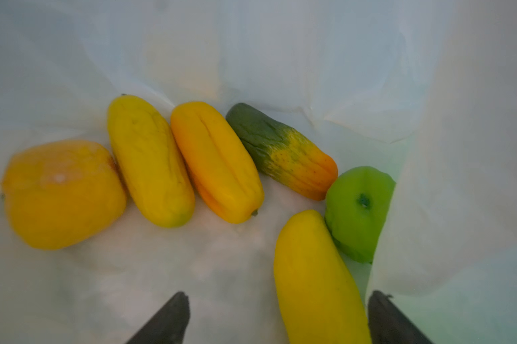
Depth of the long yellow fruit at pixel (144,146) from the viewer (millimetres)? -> about 168 millimetres
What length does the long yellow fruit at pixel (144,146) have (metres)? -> about 0.108 metres
